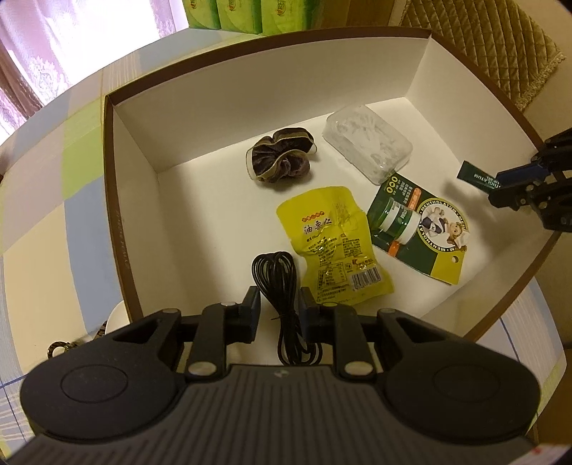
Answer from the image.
Looking at the checked cloth located at (53, 215) and the dark green lip gel tube located at (477, 177), what sits nearer the lens is the dark green lip gel tube.
The z-distance from the camera to the dark scrunchie located at (280, 160) is 0.21 m.
Seen from the camera, of pixel (179, 164) and pixel (171, 422) the further one is pixel (179, 164).
The depth of the yellow snack packet located at (333, 243) is 0.21 m.
The depth at pixel (274, 93) is 0.23 m.
From where the picture was taken, pixel (463, 242) is about 0.22 m away.
